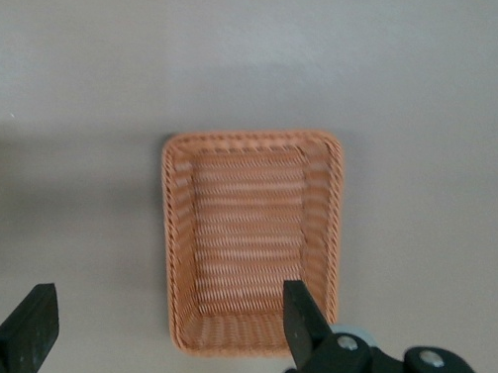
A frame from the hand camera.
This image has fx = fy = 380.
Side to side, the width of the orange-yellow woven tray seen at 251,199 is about 24.1 cm.
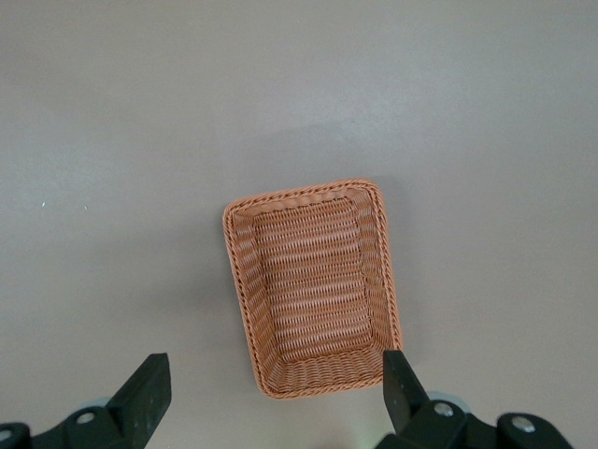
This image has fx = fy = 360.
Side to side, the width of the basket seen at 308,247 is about 24.3 cm.
